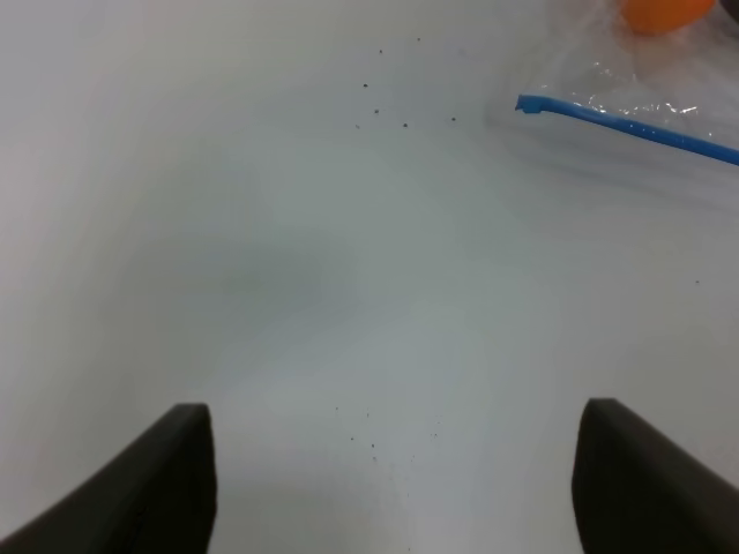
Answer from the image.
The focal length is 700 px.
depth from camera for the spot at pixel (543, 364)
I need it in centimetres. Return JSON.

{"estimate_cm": 39.0}

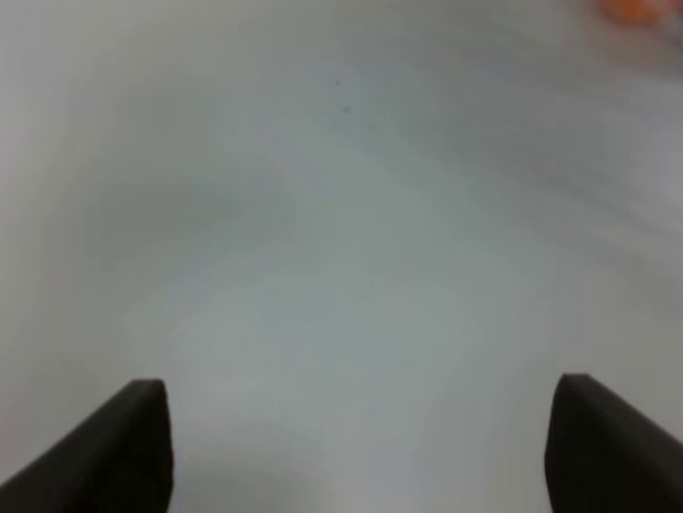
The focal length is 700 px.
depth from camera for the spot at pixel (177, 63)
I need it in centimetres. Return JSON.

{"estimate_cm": 50.1}

